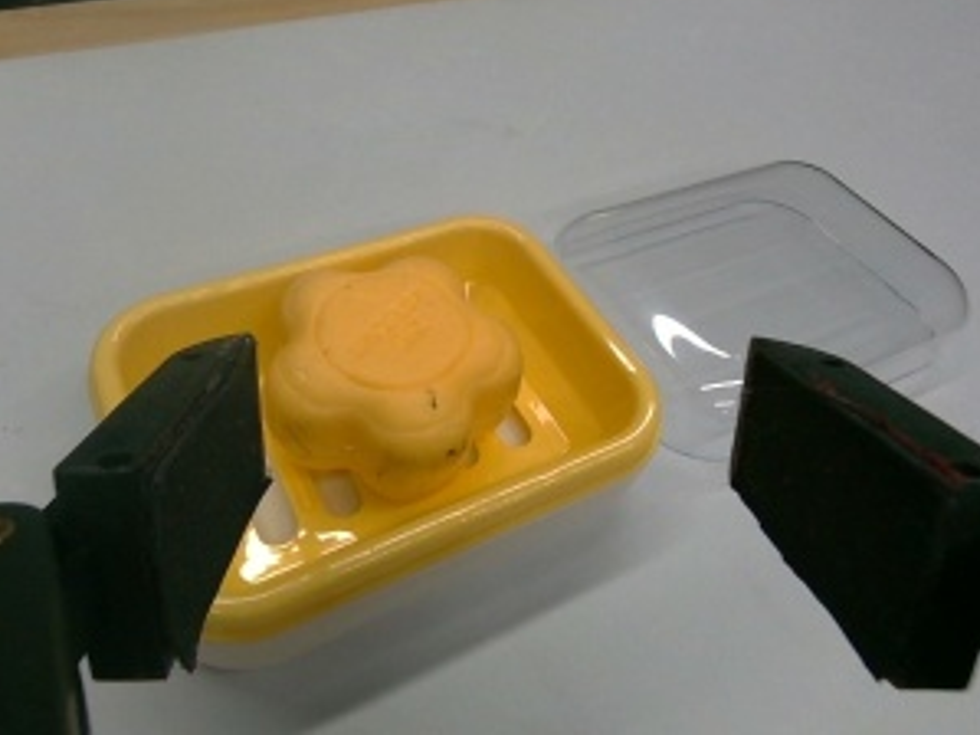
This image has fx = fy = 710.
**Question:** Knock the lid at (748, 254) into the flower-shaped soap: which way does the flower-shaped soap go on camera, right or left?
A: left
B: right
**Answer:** A

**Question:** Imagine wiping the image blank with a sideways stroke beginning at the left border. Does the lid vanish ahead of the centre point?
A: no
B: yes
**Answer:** A

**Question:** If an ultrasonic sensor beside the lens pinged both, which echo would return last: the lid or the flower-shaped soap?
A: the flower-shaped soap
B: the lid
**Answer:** B

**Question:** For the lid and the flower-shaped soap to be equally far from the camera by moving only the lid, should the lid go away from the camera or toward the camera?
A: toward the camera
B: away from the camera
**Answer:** A

